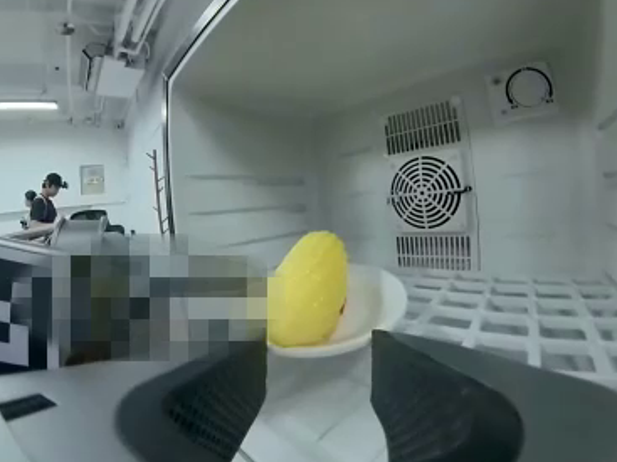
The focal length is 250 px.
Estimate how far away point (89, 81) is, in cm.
243.8
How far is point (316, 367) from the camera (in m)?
0.348
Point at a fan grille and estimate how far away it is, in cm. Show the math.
Pixel: (426, 190)
Endpoints: (426, 157), (426, 229)
Apparent span = 229 - 157 = 72 px
Physical span ≈ 8.0 cm
Distance from the camera = focal length · physical span / apparent span = 250 · 8.0 / 72 = 27.8 cm
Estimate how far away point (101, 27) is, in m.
1.899
